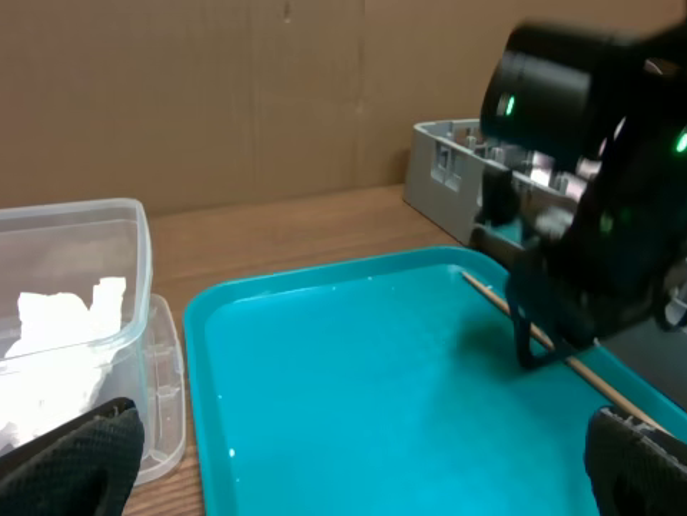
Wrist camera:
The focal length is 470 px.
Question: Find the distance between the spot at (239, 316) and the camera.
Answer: roughly 40.9 centimetres

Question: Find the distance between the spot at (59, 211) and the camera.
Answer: roughly 34.9 centimetres

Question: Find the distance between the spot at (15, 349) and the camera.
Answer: roughly 30.5 centimetres

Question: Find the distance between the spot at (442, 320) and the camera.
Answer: roughly 40.5 centimetres

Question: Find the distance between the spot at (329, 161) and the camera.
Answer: roughly 64.6 centimetres

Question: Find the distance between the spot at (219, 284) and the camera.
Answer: roughly 45.6 centimetres

